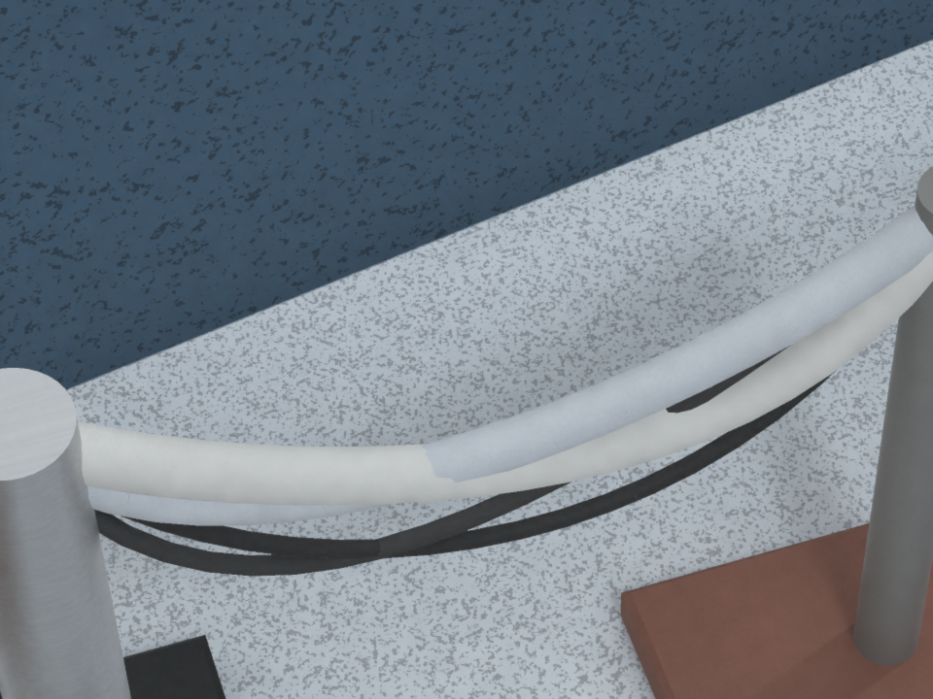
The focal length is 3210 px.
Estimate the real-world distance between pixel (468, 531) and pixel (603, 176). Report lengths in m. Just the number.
0.243

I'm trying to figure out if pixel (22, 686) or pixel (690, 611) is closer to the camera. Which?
pixel (22, 686)

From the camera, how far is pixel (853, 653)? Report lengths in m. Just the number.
0.850

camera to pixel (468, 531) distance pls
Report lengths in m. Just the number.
0.753

